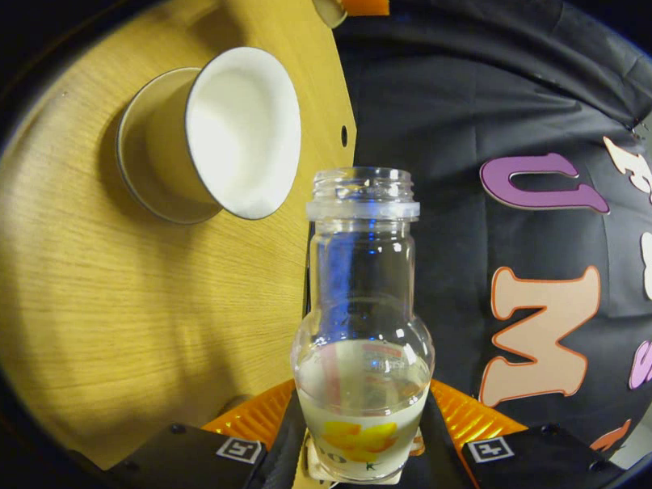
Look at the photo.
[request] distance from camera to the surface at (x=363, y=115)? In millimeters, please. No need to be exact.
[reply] 682 mm
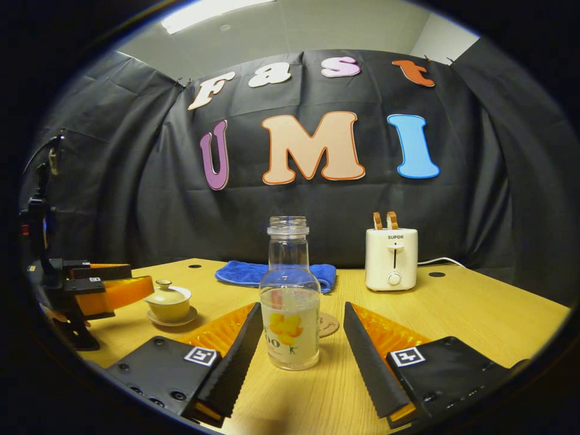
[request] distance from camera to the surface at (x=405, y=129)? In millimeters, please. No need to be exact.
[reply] 514 mm
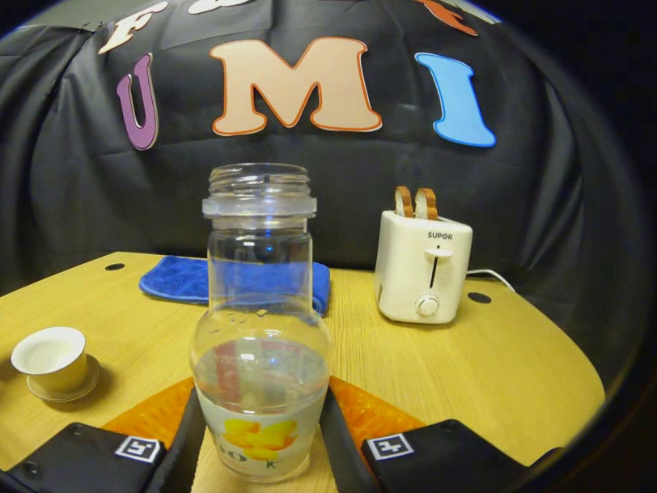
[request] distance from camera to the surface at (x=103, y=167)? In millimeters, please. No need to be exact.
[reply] 507 mm
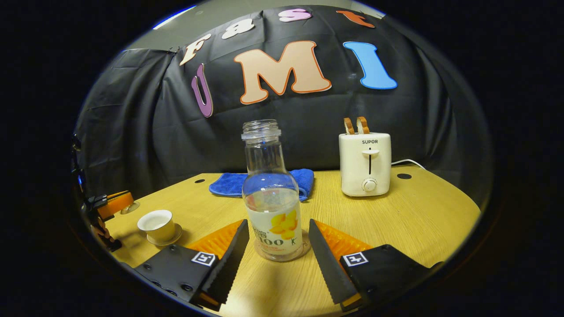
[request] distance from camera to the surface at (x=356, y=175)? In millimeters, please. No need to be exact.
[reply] 265 mm
